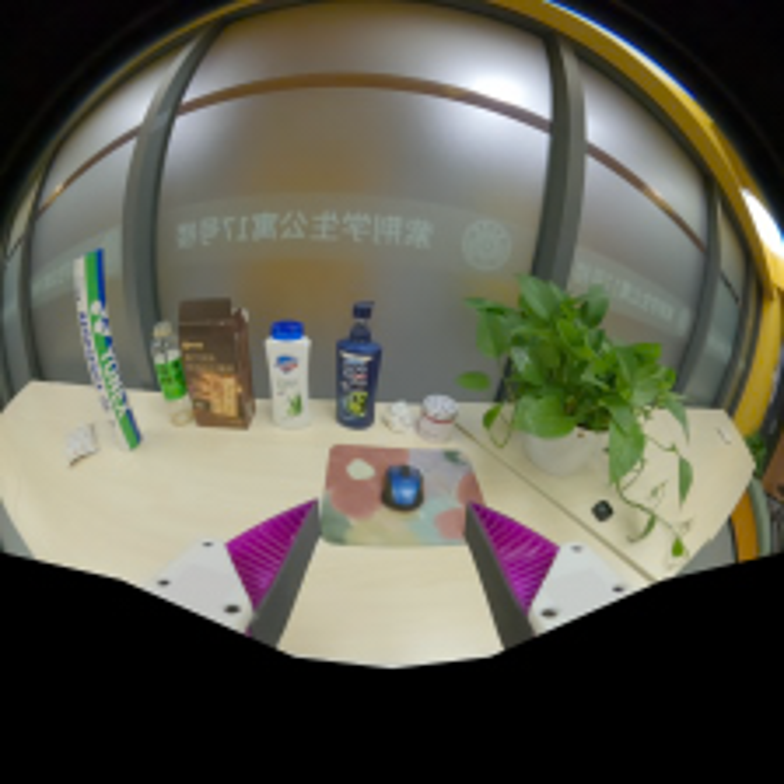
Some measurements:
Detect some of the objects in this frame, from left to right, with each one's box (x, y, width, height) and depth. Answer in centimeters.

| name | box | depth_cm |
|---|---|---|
| small white object | [144, 539, 108, 95] | 6.8 |
| brown box | [178, 298, 78, 129] | 45.1 |
| white bottle | [266, 322, 46, 105] | 48.8 |
| colorful mouse pad | [322, 444, 161, 102] | 42.2 |
| dark blue pump bottle | [336, 301, 46, 129] | 51.6 |
| small white object | [346, 458, 32, 22] | 49.8 |
| blue computer mouse | [382, 466, 42, 45] | 43.6 |
| small white object | [382, 402, 31, 32] | 60.2 |
| small white object | [416, 396, 42, 45] | 55.7 |
| green potted plant | [466, 276, 227, 284] | 44.4 |
| small white object | [528, 542, 106, 92] | 6.9 |
| small black square object | [592, 500, 20, 22] | 43.4 |

